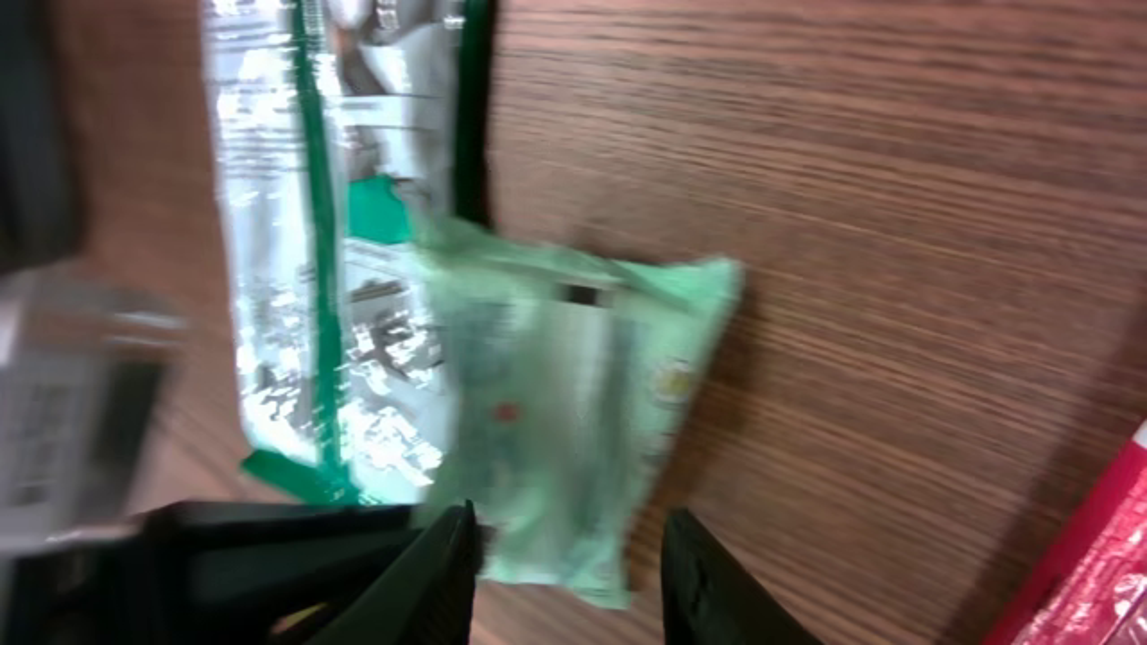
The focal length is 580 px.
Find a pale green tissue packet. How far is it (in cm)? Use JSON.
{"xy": [583, 332], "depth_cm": 15.9}
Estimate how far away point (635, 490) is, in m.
0.167
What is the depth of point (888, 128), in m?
0.125
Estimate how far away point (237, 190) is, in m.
0.234
